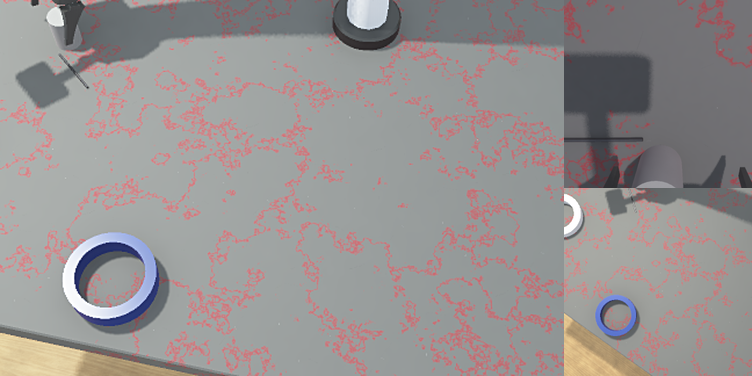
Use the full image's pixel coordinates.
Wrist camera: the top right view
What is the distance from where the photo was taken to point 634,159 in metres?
0.183

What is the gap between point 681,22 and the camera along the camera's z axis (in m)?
0.157

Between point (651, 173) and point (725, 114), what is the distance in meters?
0.070

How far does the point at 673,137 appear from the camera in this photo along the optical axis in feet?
0.579

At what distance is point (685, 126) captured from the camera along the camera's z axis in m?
0.174

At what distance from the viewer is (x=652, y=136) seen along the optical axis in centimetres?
17.7

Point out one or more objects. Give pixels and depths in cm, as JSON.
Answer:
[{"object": "cylinder", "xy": [658, 185], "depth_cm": 13.3}]

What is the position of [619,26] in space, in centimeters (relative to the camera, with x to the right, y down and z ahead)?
(-2.6, -4.6, 16.1)

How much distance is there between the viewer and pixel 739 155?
17.6 centimetres

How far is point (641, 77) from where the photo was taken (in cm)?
16.8

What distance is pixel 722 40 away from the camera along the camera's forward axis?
158 millimetres

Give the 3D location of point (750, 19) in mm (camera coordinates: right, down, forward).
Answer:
(63, -51, 153)
